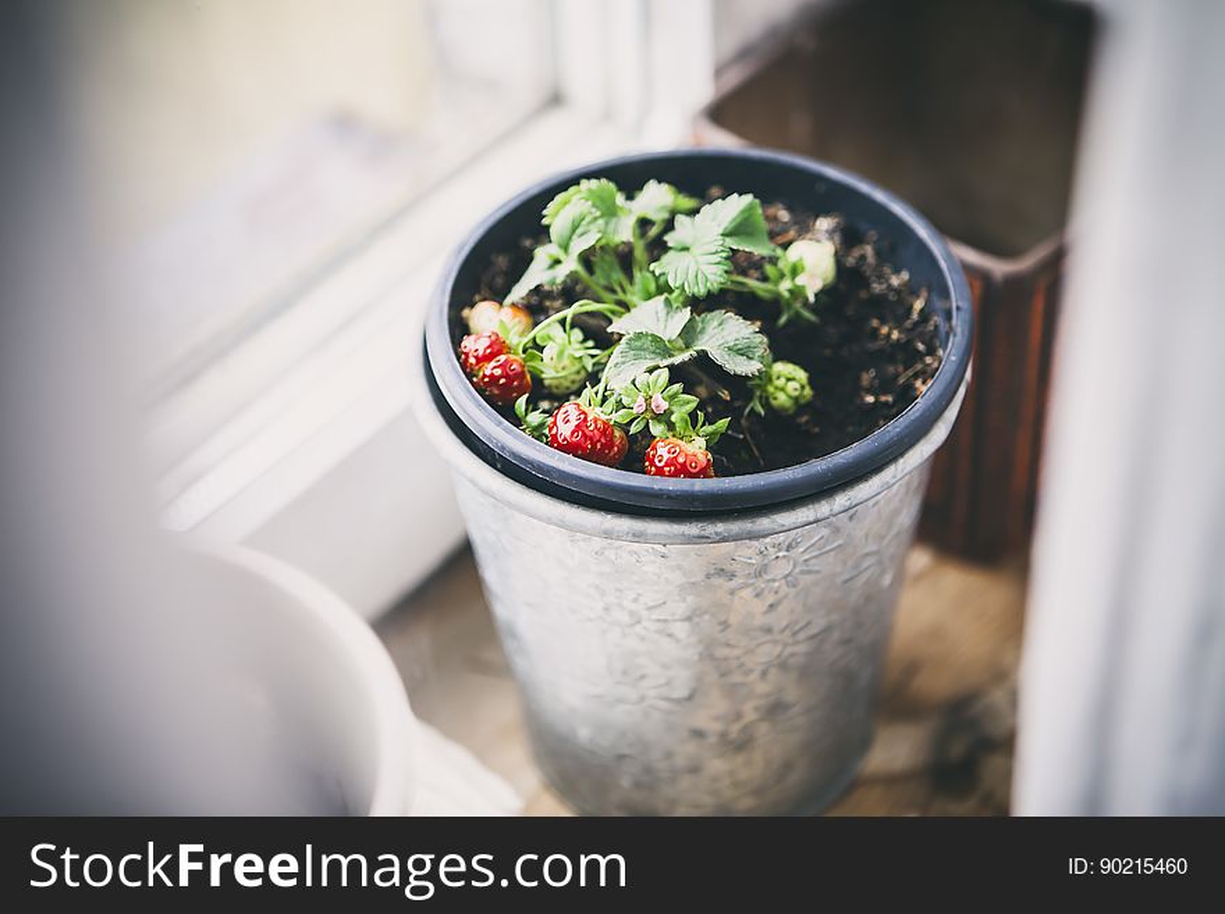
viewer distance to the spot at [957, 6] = 28.6 in
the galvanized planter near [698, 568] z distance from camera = 20.7 in
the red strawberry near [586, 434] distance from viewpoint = 20.4 in
